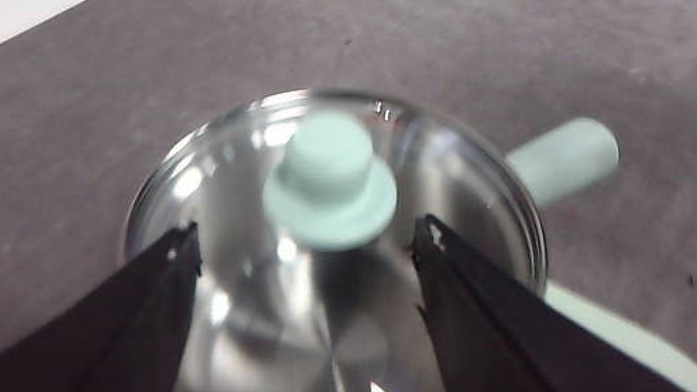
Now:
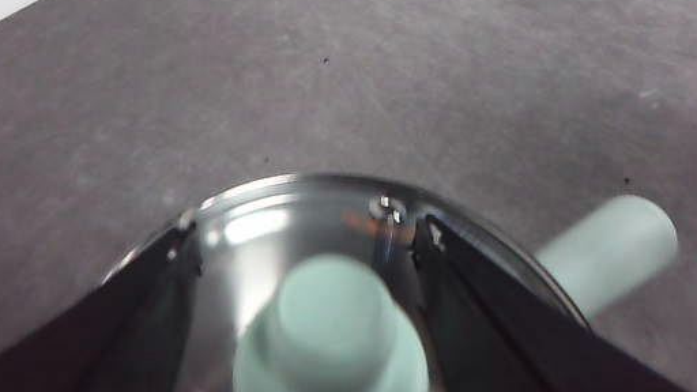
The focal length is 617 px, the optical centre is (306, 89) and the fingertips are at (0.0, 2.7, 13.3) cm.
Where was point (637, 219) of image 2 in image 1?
[587, 136]
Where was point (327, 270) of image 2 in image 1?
[329, 119]
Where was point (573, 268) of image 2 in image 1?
[531, 167]
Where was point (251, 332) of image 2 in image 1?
[275, 170]
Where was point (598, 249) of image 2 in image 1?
[552, 155]
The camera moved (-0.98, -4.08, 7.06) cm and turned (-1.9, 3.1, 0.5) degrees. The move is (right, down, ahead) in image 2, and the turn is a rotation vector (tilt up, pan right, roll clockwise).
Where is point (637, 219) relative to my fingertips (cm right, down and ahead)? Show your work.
Match in image 1: (587, 136)
Lens distortion: small
With the camera's turn undone = (587, 136) rotated by (1.9, -3.1, -0.5) degrees = (547, 112)
Disparity in y = 112 - 219 = -107 px
Pixels from centre = 112 - 89 = 23 px
Depth = (focal length · move down - pixels from centre · move ahead) / disparity = (617 · (-4.08) - 23 · 7.06) / (-107) = (-2517.36 - 162.38) / (-107) = -2679.74 / (-107) = 25.0 cm
Right of the camera = (x - centre x) · depth / focal length = (637 - 306) · 25.0 / 617 = 13.4 cm
Down from the camera = (y - centre y) · depth / focal length = (219 - 89) · 25.0 / 617 = 5.3 cm
From the fingertips = (right, down, depth) - fingertips = (13.4, 5.3, 25.0) - (0.0, 2.7, 13.3) = (13.4, 2.6, 11.7) cm
Between the fingers? no
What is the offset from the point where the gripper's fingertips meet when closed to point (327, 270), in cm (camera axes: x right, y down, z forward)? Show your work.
Match in image 1: (329, 119)
Lens distortion: small
With the camera's turn undone = (329, 119) rotated by (1.9, -3.1, -0.5) degrees = (296, 98)
Disparity in y = 98 - 270 = -172 px
Pixels from centre = 98 - 89 = 9 px
Depth = (focal length · move down - pixels from centre · move ahead) / disparity = (617 · (-4.08) - 9 · 7.06) / (-172) = (-2517.36 - 63.54) / (-172) = -2580.9 / (-172) = 15.0 cm
Right of the camera = (x - centre x) · depth / focal length = (327 - 306) · 15.0 / 617 = 0.5 cm
Down from the camera = (y - centre y) · depth / focal length = (270 - 89) · 15.0 / 617 = 4.4 cm
From the fingertips = (right, down, depth) - fingertips = (0.5, 4.4, 15.0) - (0.0, 2.7, 13.3) = (0.5, 1.7, 1.7) cm
Between the fingers? no
